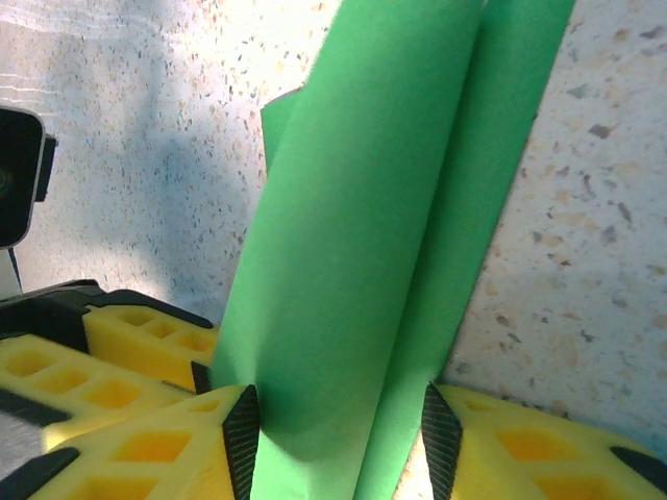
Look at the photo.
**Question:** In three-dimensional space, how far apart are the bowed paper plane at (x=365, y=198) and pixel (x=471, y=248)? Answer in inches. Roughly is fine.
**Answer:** 1 inch.

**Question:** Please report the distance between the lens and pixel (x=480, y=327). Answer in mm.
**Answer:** 84 millimeters.

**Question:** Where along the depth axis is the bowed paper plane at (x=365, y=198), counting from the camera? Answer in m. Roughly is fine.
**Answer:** 0.07 meters.

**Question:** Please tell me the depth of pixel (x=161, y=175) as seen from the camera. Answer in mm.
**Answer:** 182 millimeters.

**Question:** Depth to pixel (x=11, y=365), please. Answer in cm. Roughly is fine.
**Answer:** 10 centimeters.

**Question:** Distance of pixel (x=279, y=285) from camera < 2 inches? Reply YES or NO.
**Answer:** NO.

